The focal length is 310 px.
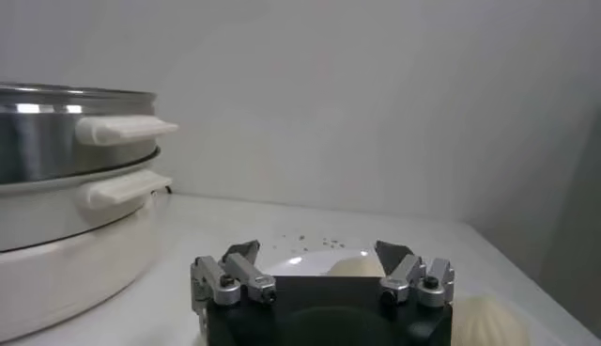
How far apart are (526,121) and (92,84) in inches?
33.44

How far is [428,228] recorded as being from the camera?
56.9 cm

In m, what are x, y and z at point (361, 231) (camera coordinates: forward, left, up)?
(0.544, -0.101, -0.101)

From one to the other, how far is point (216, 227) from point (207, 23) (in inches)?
15.11

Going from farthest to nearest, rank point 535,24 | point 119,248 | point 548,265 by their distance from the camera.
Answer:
point 548,265, point 535,24, point 119,248

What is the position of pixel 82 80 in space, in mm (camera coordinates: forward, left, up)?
(653, 475, 201)

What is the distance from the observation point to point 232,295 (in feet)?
0.466

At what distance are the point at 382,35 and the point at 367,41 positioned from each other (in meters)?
0.027

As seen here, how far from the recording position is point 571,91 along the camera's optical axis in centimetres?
50.0

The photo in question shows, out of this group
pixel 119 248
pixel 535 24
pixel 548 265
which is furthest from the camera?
pixel 548 265

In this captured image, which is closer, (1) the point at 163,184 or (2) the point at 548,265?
(1) the point at 163,184

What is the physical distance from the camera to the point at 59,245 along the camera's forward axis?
0.269m

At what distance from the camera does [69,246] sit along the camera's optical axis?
275 millimetres

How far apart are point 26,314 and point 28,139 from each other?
0.503 feet

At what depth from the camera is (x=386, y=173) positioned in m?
0.586

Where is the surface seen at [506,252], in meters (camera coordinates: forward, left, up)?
(0.589, -0.392, -0.151)

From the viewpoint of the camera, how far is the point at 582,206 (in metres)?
0.541

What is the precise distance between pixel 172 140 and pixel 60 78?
28.2 cm

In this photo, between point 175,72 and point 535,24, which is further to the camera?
point 175,72

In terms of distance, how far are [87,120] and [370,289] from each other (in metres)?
0.263

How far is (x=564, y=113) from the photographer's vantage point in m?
0.508

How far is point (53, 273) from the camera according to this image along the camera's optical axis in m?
0.270

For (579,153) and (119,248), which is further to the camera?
(579,153)
